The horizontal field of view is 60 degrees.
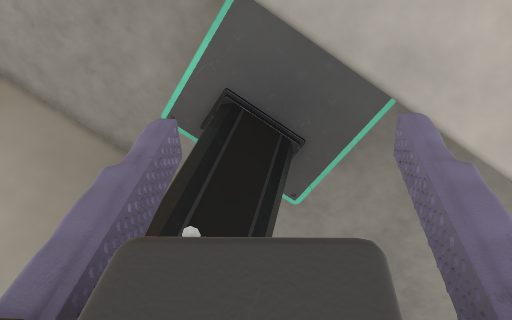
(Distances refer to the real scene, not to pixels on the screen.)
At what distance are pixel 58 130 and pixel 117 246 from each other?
1.342 meters

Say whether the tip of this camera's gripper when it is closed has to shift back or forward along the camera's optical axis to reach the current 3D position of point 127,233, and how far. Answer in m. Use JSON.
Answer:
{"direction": "back", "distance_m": 0.048}

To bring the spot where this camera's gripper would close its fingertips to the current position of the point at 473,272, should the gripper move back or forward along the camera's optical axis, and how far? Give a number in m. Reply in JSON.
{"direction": "back", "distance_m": 0.078}

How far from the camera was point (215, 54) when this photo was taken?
0.921 meters

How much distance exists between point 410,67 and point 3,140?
1.187 m

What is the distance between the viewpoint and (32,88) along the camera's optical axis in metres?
1.365

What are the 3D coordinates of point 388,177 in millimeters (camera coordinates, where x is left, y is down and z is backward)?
(-382, 50, -1278)

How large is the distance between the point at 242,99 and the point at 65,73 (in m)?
0.652

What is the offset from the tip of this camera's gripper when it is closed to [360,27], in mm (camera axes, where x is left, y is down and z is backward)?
(-62, -83, -141)

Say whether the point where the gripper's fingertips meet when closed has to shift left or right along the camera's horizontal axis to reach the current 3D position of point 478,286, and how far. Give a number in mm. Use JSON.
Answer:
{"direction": "right", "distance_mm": 33}

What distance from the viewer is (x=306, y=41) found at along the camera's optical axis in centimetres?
86.8

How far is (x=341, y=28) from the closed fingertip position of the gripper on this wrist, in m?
0.174

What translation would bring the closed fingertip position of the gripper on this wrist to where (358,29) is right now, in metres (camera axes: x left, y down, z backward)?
(-0.061, -0.082, -0.142)

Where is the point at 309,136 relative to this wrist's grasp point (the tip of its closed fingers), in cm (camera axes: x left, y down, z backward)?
(-10.7, -4.3, -81.2)

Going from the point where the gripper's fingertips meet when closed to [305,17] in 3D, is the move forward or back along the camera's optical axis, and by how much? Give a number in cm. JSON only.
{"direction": "forward", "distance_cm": 14.5}

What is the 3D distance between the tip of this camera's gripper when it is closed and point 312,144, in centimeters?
83.0

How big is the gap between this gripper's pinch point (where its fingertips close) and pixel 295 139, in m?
0.817

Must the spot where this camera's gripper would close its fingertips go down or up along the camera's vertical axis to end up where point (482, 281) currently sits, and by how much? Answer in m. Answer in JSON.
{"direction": "down", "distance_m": 0.033}

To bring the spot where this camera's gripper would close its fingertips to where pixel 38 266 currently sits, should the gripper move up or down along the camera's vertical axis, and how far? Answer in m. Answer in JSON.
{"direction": "down", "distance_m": 0.032}

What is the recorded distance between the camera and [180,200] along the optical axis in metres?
0.670
